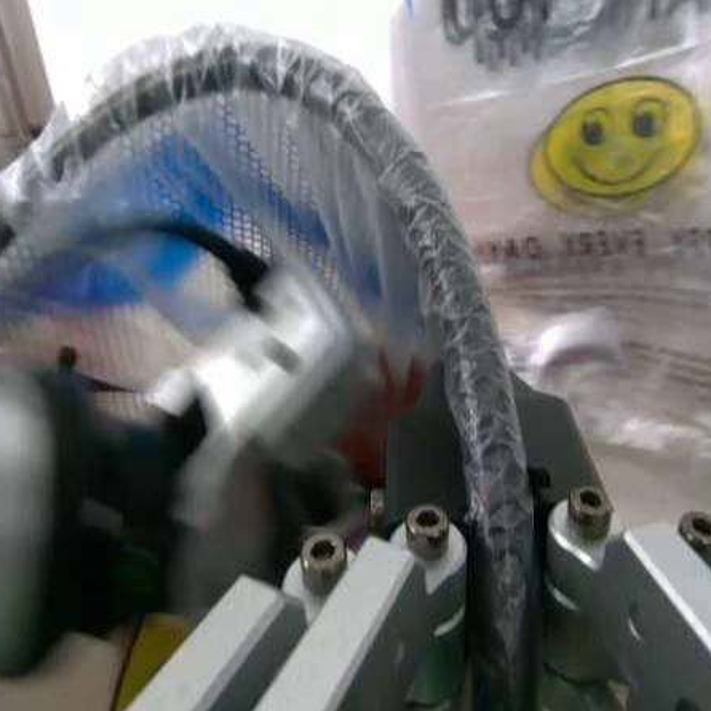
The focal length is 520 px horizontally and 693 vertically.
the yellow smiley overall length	4.6 inches
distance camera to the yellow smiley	14.3 inches
